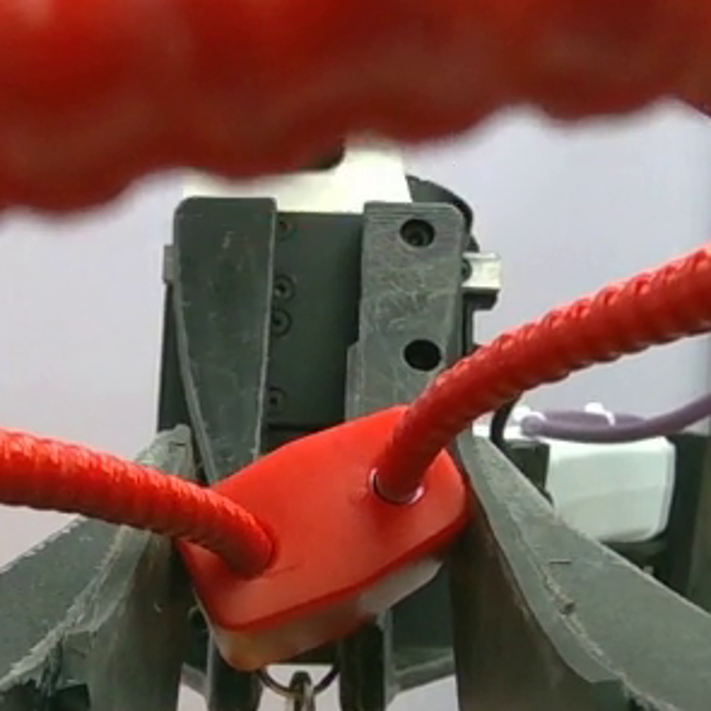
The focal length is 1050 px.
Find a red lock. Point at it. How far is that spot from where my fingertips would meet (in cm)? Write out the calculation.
Where the fingertips would meet: at (327, 453), depth ≈ 14.9 cm
Red lock: at (365, 543), depth ≈ 11.9 cm
Ahead = object depth - fingertip depth = 11.9 - 14.9 = -3.0 cm
Right of the fingertips ≈ 0.5 cm
Down from the fingertips ≈ 0.7 cm
Distance = √(ahead² + right² + down²) = √((-3.0)² + 0.5² + 0.7²) = 3.1 cm
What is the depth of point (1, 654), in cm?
7.4
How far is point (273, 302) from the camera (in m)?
0.23
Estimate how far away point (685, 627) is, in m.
0.08
